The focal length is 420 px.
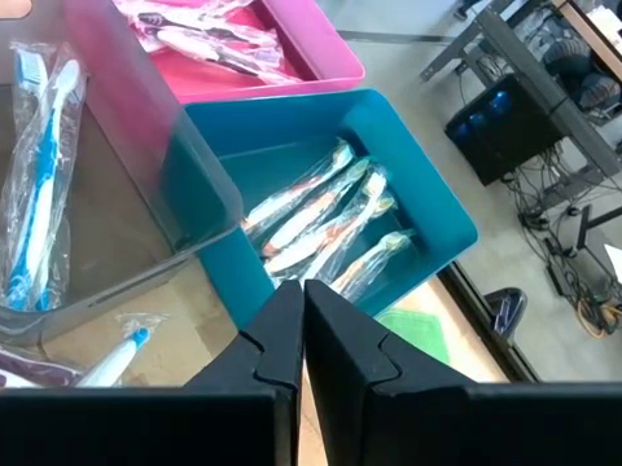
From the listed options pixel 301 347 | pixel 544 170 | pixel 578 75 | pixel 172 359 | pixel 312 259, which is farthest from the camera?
pixel 544 170

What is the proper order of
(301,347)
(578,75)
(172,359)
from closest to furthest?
(301,347), (172,359), (578,75)

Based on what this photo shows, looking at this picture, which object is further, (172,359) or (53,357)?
(172,359)

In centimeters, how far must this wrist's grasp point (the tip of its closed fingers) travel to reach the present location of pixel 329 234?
26.3

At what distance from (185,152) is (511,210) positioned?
9.131 ft

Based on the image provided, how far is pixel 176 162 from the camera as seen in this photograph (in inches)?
10.54

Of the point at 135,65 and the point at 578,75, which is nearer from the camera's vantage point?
the point at 135,65

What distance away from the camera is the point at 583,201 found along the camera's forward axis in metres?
3.100

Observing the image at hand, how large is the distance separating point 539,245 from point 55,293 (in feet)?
9.584

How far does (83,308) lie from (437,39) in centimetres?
376.1

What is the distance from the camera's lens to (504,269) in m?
2.330

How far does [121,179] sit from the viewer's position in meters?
0.293

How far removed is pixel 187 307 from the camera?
27.8 cm

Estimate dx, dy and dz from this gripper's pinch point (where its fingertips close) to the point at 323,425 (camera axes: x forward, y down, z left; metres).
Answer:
(-0.022, 0.022, -0.002)

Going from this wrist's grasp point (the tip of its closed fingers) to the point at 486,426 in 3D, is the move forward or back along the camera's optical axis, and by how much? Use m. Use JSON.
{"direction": "back", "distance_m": 0.072}

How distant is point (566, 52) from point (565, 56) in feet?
0.085

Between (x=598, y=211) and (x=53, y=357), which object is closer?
(x=53, y=357)

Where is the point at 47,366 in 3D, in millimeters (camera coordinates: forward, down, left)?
(207, 70, 137)

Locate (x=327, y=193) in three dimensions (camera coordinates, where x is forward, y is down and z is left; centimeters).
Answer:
(40.1, -3.7, -1.4)

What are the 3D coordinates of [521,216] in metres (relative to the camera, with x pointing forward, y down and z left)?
(2.758, -0.103, -1.306)

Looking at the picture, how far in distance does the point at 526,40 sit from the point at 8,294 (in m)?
3.125

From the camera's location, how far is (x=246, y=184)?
362 mm

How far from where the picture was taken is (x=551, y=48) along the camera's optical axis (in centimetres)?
259.4

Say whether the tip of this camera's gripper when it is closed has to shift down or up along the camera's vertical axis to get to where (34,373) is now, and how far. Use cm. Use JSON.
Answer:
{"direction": "down", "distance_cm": 5.4}

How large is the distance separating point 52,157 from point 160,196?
0.082 meters

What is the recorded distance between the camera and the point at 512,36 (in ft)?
8.157

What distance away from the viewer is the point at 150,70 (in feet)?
0.836
